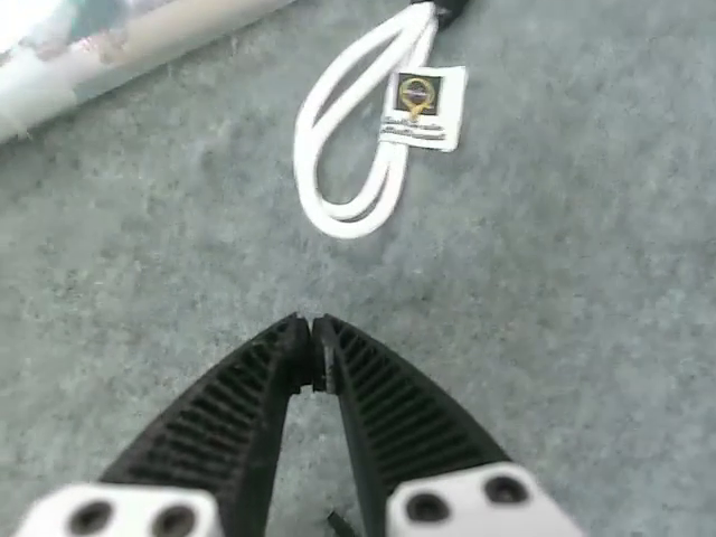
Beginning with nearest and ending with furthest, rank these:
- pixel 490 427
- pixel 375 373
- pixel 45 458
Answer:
pixel 375 373
pixel 45 458
pixel 490 427

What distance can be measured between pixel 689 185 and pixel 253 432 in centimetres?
20.8

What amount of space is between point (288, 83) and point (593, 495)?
0.609 ft

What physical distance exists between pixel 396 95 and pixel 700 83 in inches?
5.52

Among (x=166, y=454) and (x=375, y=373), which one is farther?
(x=375, y=373)

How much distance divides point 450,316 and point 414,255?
0.03 m

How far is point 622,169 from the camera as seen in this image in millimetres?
205

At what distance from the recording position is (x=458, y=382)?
181 mm

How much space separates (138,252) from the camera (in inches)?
6.29

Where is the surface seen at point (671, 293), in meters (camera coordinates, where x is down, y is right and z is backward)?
(0.012, 0.128, -0.205)

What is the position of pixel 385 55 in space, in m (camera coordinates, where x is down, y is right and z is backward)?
(-0.074, 0.012, -0.180)

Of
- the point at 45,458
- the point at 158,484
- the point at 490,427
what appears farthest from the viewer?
the point at 490,427

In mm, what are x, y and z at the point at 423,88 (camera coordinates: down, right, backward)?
(-63, 26, -184)

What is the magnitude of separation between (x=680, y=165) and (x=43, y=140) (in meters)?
0.24

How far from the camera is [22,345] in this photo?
15.0 centimetres

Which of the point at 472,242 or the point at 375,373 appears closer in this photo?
the point at 375,373

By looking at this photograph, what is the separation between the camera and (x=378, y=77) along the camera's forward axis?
18.0cm

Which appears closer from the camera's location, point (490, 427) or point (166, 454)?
point (166, 454)

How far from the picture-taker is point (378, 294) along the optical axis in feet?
0.58

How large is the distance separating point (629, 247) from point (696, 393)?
0.07m

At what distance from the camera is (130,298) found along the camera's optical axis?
0.16m

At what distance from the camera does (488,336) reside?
185 mm

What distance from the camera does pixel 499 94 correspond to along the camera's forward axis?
19.4 cm
